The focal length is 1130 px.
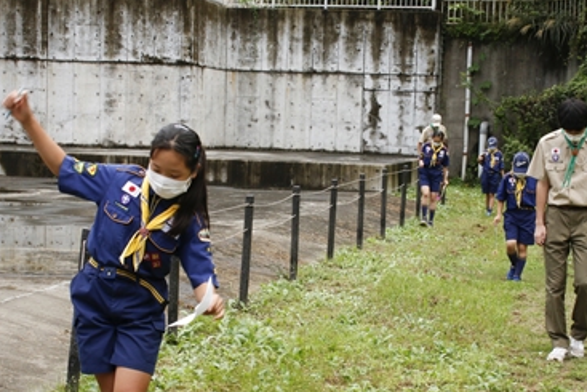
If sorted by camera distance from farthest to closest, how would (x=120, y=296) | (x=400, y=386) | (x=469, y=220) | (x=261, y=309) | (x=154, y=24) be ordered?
(x=154, y=24)
(x=469, y=220)
(x=261, y=309)
(x=400, y=386)
(x=120, y=296)

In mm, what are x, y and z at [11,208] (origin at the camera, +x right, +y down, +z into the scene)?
(-4622, 212, 18619)

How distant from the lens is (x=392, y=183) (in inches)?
993

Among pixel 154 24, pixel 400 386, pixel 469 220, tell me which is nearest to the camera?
pixel 400 386

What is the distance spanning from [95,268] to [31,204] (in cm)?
1488

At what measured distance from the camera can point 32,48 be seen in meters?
28.2

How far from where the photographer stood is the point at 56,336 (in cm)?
913

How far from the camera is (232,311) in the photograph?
1050cm

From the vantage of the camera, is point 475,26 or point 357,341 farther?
point 475,26

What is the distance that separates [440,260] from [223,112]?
52.2 feet

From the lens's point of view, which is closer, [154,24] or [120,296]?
[120,296]

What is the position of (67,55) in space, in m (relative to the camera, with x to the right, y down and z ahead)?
(-5.55, -3.46, 28.07)

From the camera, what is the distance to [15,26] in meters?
28.2

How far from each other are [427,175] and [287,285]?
7.78 meters

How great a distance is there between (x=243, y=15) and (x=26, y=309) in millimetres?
21631

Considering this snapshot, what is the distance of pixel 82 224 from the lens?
16.6 meters

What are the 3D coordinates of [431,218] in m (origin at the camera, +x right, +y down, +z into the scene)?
(2.41, 0.39, 19.78)

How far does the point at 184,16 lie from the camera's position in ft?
91.0

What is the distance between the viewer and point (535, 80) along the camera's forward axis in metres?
30.3

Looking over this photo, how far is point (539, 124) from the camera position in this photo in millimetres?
27257

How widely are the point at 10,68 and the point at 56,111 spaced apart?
1571 millimetres

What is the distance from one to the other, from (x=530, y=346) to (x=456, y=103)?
2136cm

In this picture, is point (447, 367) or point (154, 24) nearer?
point (447, 367)
